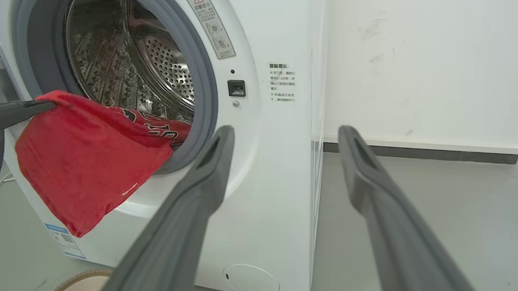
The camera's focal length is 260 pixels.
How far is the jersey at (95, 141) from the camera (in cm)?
30.2
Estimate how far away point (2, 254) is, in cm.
65.8
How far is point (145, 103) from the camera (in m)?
0.759
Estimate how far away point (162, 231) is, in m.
0.064
